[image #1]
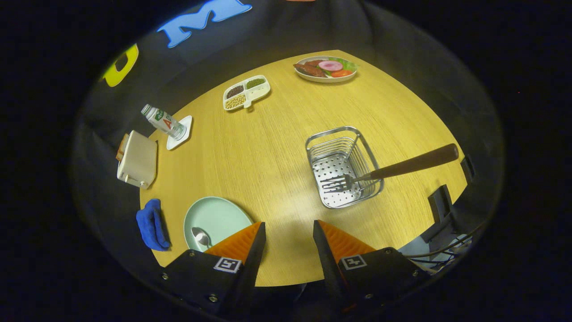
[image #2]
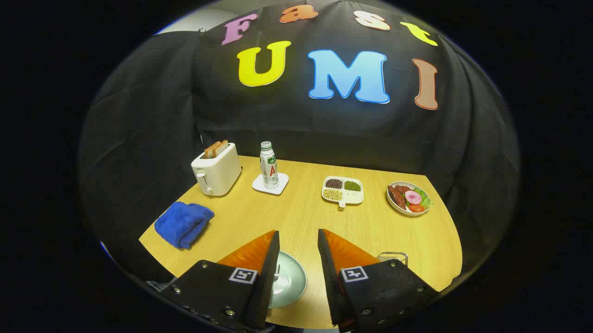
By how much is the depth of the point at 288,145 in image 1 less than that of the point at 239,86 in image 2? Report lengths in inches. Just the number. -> 10.9
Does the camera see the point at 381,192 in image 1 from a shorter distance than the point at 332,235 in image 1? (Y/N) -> N
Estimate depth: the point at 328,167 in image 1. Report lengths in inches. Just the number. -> 10.1
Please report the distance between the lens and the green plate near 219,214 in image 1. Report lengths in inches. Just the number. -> 9.8
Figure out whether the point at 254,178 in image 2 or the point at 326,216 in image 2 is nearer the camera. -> point at 326,216 in image 2
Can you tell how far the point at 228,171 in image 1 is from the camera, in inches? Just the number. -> 12.0
